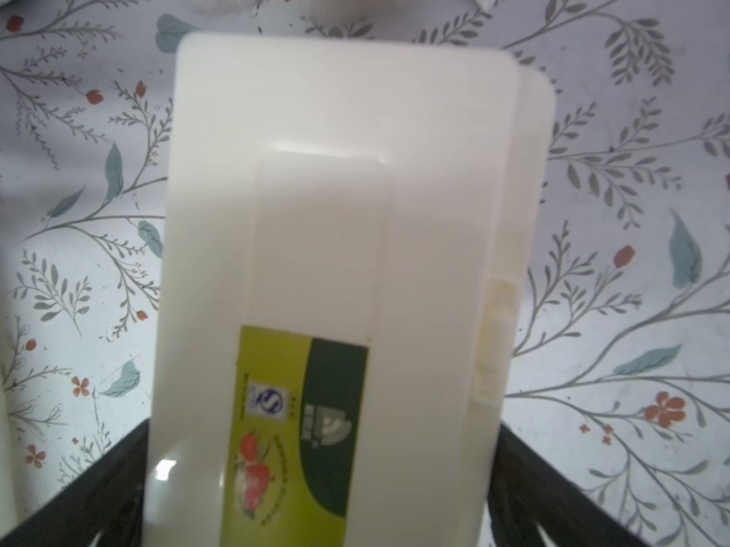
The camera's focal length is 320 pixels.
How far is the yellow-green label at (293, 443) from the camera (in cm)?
8.4
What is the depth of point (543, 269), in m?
0.147
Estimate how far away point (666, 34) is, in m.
0.135
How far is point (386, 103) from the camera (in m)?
0.069
